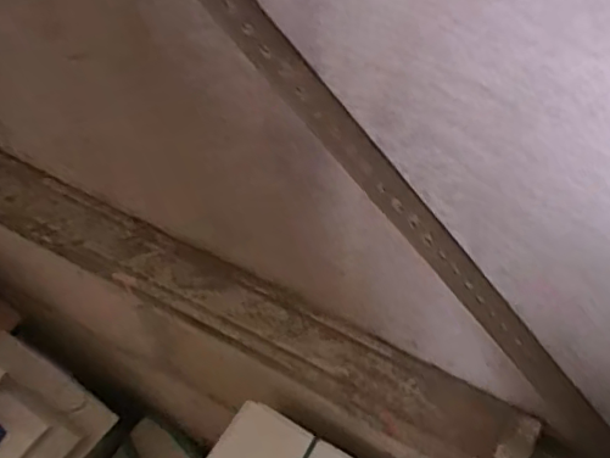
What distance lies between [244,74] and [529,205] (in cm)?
23.8

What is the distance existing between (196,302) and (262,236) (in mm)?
114

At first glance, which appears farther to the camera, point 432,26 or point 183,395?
point 183,395

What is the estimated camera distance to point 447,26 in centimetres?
40.3

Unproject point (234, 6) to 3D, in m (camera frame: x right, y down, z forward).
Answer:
(-0.047, -0.148, 0.470)

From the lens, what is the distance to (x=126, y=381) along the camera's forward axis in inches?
40.52

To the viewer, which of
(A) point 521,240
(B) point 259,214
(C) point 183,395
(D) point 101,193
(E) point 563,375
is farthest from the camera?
(C) point 183,395

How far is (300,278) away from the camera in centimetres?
72.0

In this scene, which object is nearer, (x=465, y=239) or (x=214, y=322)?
(x=465, y=239)

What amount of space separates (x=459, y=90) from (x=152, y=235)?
1.501 feet

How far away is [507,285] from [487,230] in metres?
0.062

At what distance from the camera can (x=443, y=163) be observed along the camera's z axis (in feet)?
1.620

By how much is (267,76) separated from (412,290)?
0.830 feet

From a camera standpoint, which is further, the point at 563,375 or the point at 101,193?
the point at 101,193

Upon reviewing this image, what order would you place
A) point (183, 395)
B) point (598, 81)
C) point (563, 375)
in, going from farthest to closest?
1. point (183, 395)
2. point (563, 375)
3. point (598, 81)

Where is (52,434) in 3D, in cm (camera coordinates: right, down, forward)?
(-32.3, 26.4, 91.3)

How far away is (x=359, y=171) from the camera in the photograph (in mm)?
513

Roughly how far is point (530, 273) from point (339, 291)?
22.1cm

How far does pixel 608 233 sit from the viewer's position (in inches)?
17.94

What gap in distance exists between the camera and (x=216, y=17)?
49.4 centimetres

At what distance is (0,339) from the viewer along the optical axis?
3.443 ft

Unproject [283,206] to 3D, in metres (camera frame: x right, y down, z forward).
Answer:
(-0.021, -0.022, 0.670)

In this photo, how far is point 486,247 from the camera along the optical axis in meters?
0.537
